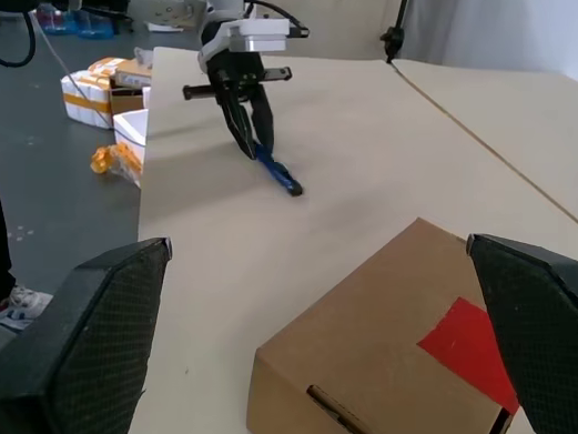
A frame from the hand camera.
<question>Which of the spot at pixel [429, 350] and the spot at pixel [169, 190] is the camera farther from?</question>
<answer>the spot at pixel [169, 190]</answer>
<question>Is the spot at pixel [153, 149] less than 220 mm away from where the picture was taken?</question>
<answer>no</answer>
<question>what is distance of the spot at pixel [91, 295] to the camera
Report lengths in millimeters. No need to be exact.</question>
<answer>69 mm</answer>
